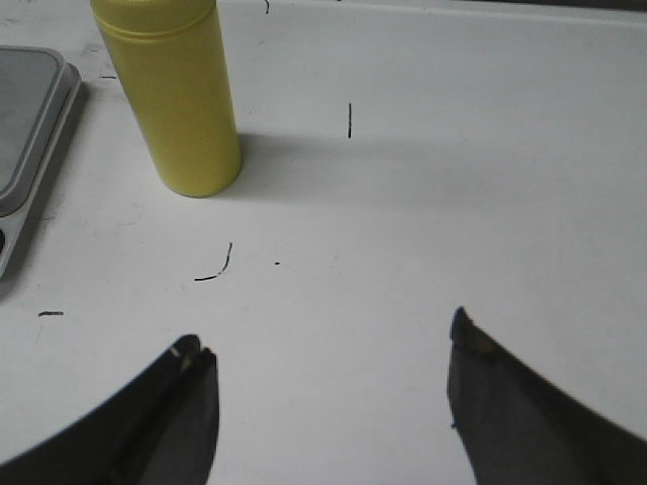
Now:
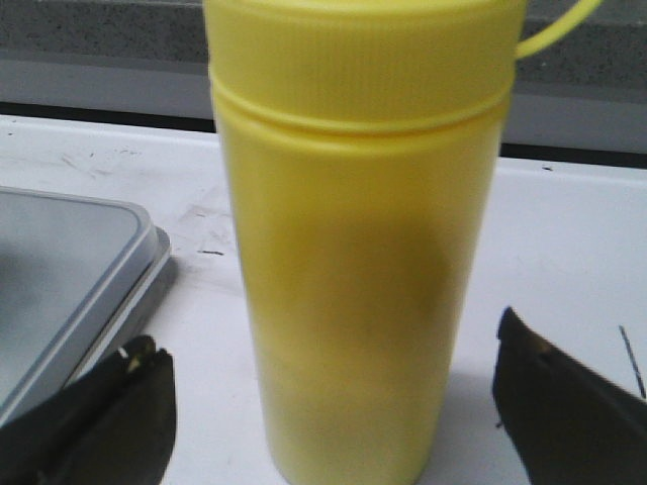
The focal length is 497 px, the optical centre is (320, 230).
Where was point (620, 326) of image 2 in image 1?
[349, 103]
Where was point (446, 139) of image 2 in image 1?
[179, 37]
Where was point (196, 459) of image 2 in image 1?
[122, 186]
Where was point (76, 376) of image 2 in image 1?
[47, 152]
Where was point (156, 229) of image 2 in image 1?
[68, 65]
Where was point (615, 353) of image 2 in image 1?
[341, 118]
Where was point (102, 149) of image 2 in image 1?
out of view
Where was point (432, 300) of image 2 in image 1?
[200, 96]
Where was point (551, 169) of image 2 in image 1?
[341, 1]
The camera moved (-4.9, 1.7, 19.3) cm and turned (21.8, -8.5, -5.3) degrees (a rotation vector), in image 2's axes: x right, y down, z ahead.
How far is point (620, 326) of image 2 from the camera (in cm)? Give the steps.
In image 1: (349, 103)
Lens distortion: small
Without the rotation = (349, 103) rotated by (-21.8, 8.5, 5.3) degrees = (426, 301)
Parallax in x = 426 - 620 = -194 px
Pixels from centre = 426 - 320 = 106 px
Depth = (focal length * move right - pixels from centre * move ahead) / parallax = (497 * (-4.9) - 106 * 19.3) / (-194) = (-2435.3 - 2045.8) / (-194) = -4481.1 / (-194) = 23.1 cm
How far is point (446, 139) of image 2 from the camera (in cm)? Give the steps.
In image 1: (179, 37)
Lens distortion: small
Without the rotation = (179, 37) rotated by (-21.8, 8.5, 5.3) degrees = (272, 230)
Parallax in x = 272 - 446 = -174 px
Pixels from centre = 272 - 320 = -48 px
Depth = (focal length * move right - pixels from centre * move ahead) / parallax = (497 * (-4.9) - (-48) * 19.3) / (-174) = (-2435.3 - (-926.4)) / (-174) = -1508.9 / (-174) = 8.7 cm
